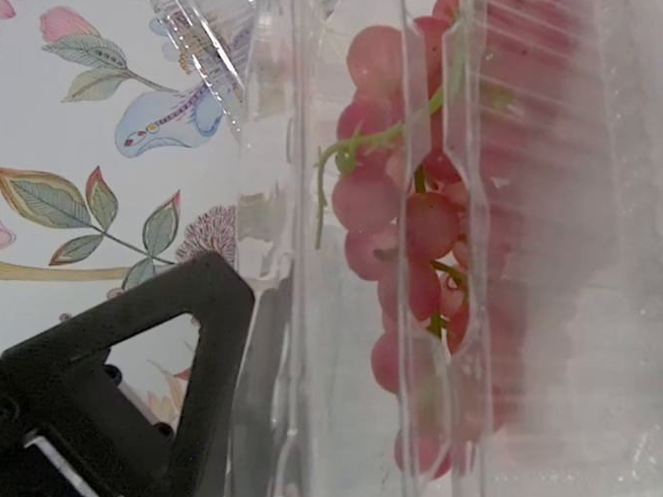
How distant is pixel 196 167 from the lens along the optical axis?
684 millimetres

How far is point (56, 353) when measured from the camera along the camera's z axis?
0.606 feet

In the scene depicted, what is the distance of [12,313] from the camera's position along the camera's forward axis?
66.1cm

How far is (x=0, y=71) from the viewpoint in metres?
0.641

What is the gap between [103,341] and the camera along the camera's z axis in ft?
0.579

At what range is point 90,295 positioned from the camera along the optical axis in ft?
2.211

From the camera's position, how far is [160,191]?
2.227 ft

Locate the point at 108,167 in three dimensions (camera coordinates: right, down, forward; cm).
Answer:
(-19.1, -7.0, 66.6)

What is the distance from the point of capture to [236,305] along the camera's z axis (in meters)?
0.157

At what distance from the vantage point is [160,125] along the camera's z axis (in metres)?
0.673
